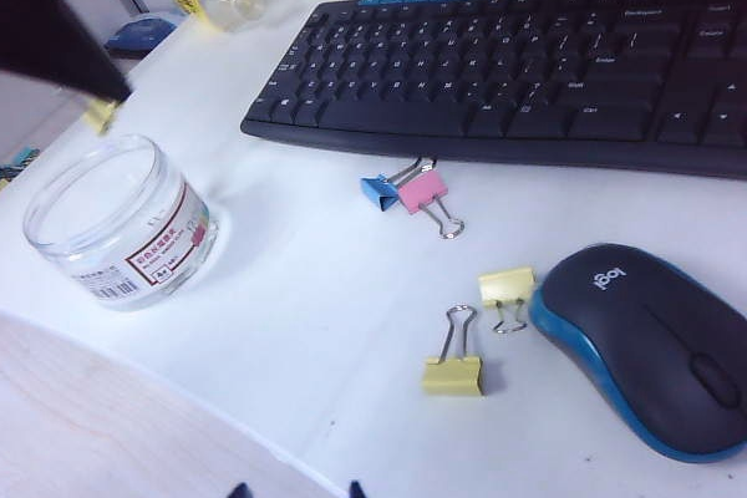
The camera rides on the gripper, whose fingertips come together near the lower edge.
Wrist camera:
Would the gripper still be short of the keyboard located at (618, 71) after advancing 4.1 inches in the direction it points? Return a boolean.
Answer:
True
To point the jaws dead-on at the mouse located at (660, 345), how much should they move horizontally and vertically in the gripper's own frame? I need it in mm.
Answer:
115 millimeters to the right, then 46 millimeters down.
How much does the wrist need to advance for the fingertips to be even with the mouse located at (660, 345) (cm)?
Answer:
Roughly 9.8 centimeters.
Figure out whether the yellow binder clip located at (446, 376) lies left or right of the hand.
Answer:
Right.
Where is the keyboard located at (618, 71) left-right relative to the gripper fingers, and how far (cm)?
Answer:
14.5 centimeters to the right.
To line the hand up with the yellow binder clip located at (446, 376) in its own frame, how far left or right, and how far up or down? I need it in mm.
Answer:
46 millimeters to the right, then 90 millimeters down.
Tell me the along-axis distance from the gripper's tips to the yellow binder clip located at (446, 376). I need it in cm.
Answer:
Roughly 12.8 centimeters.
